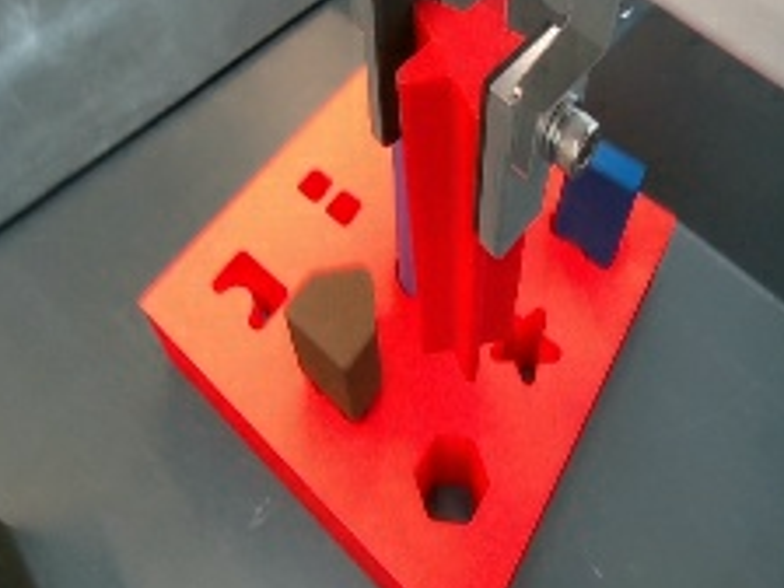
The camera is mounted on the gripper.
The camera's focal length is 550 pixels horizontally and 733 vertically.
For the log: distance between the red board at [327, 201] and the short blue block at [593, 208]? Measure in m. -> ~0.160 m
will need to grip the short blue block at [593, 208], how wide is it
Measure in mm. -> ~35 mm
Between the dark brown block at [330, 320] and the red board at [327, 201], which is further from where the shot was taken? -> the red board
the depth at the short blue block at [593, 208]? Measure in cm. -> ~30.4 cm
